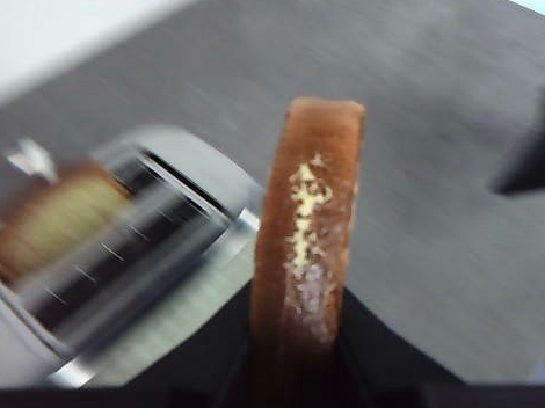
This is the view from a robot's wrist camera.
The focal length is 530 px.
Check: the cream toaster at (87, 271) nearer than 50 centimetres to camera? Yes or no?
Yes.
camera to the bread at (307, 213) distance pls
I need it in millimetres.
About 88 millimetres.
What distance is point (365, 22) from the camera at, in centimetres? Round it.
About 90 centimetres.
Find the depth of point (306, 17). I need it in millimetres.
About 904 millimetres.
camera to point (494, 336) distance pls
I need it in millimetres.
About 567 millimetres.
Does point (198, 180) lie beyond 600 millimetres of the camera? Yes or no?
No.
